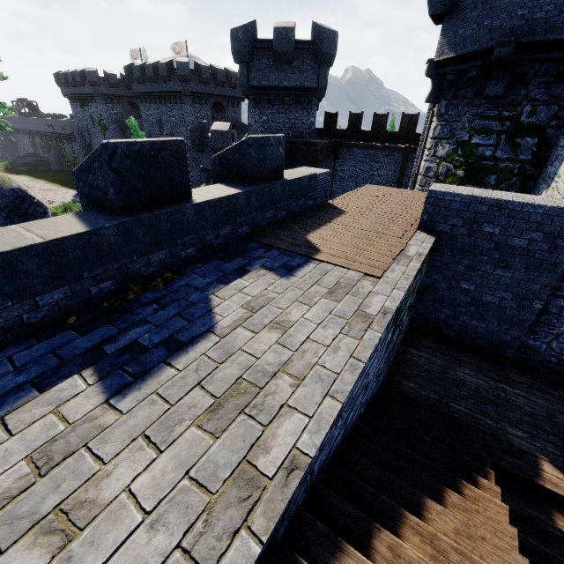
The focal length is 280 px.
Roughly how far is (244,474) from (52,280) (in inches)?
125

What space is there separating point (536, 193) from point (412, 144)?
13425mm

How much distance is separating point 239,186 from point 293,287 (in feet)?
9.68

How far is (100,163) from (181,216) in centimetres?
128

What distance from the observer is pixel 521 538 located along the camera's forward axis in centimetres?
660

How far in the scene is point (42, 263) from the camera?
10.8 ft

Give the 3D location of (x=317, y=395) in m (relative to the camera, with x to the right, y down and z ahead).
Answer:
(0.35, 1.11, 2.78)

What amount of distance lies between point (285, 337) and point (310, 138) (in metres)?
21.7

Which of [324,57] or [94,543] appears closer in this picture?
[94,543]

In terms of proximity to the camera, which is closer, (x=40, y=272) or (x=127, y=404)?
(x=127, y=404)

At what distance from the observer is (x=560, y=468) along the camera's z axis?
16.3 ft

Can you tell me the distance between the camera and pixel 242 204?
19.3ft

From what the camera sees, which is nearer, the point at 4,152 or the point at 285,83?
the point at 285,83

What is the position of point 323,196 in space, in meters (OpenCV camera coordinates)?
(1.33, -2.74, 8.98)

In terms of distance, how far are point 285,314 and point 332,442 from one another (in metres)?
1.66

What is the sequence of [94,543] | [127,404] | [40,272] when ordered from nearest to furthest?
[94,543]
[127,404]
[40,272]

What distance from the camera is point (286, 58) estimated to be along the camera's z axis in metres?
18.6

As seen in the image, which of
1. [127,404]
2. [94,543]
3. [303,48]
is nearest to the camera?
[94,543]

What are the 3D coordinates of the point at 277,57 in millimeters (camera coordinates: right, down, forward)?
(-321, -14838, 18656)

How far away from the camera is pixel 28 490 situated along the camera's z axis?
6.59 feet

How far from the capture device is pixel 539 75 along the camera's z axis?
837 cm

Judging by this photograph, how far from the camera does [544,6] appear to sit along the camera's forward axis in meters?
7.52

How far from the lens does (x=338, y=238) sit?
6449mm
